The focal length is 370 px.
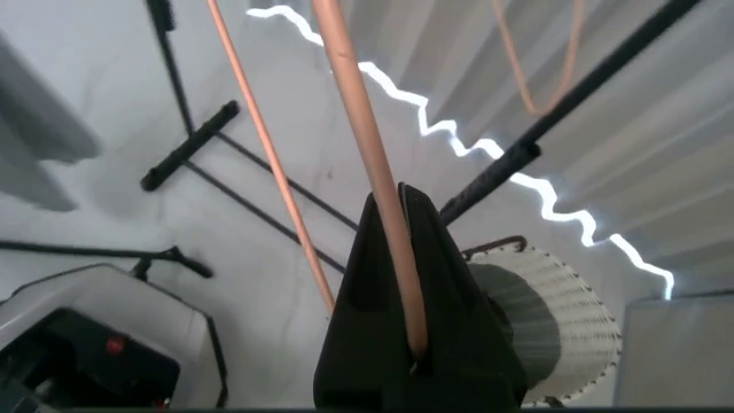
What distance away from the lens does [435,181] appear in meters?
1.390

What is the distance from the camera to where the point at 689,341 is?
1177 millimetres

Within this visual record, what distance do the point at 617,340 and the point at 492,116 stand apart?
786 mm

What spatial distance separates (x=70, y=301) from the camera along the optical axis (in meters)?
0.702

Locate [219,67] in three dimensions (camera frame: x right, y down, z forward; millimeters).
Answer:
(-528, -497, 1338)

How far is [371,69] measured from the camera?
1478 mm

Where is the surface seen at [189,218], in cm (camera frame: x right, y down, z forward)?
(-52.7, 4.2, 111.1)

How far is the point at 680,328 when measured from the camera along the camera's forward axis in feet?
4.006

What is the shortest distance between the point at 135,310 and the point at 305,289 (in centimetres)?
48.1

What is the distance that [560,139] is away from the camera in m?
1.271

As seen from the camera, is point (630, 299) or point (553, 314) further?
point (630, 299)

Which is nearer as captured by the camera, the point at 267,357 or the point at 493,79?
the point at 267,357

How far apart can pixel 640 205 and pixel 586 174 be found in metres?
0.204

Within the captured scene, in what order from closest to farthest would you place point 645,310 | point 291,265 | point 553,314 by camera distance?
point 553,314 < point 291,265 < point 645,310

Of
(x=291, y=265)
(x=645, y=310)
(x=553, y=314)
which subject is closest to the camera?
(x=553, y=314)

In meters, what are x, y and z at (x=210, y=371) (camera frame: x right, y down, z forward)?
(-0.307, 0.331, 0.729)

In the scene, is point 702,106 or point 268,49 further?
point 268,49

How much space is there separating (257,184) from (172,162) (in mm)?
259

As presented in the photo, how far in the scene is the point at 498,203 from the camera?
1.433 m

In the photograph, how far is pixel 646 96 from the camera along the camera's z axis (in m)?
1.033

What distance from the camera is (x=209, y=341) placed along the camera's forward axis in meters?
0.750

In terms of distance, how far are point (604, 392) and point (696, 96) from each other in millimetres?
973

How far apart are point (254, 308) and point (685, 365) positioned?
133.8cm
